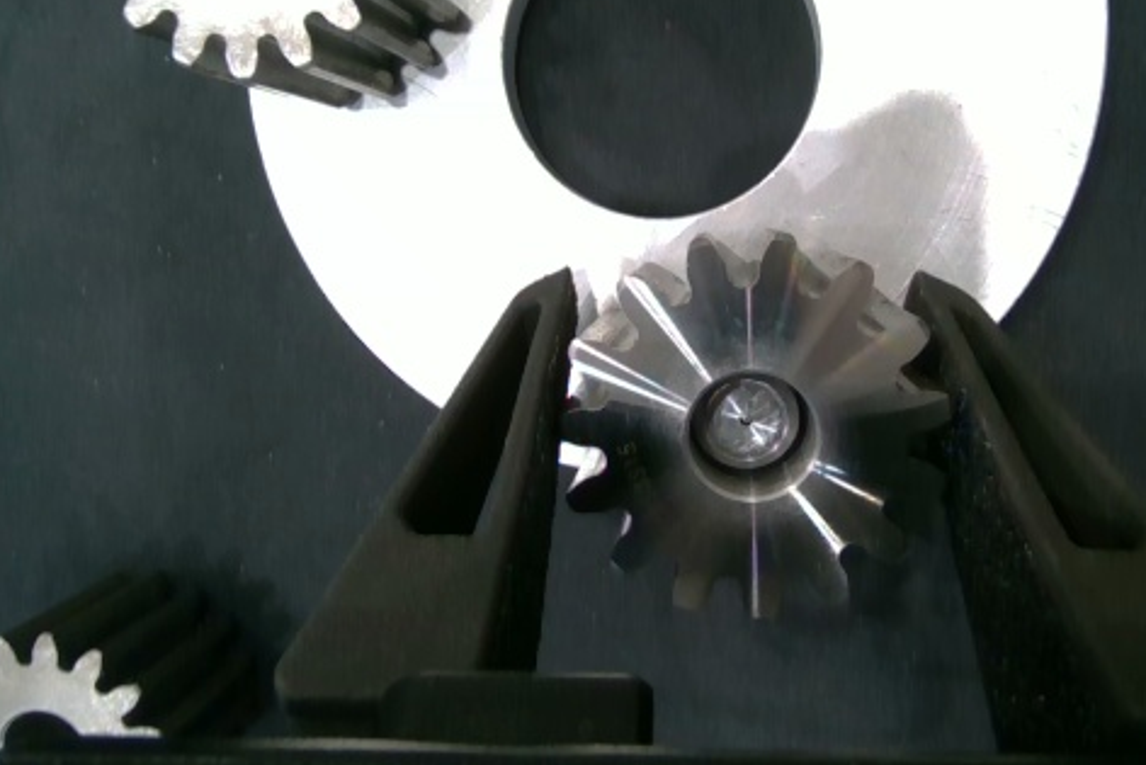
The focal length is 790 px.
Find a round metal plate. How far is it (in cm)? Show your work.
Position in the image: (923, 183)
Endpoints: (271, 178), (1103, 44)
Apparent size = sqrt((1103 - 271)^2 + (178 - 44)^2) = 843 px
True size ≈ 13.2 cm
Distance = focal length * true size / apparent size = 790 * 13.2 / 843 = 12.4 cm
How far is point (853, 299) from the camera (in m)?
0.101
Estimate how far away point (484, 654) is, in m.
0.067
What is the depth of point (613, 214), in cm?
12.5
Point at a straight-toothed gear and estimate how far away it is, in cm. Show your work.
Position in the image: (756, 416)
Endpoints: (575, 406), (920, 441)
Apparent size = sqrt((920 - 575)^2 + (441 - 406)^2) = 347 px
True size ≈ 4.6 cm
Distance = focal length * true size / apparent size = 790 * 4.6 / 347 = 10.5 cm
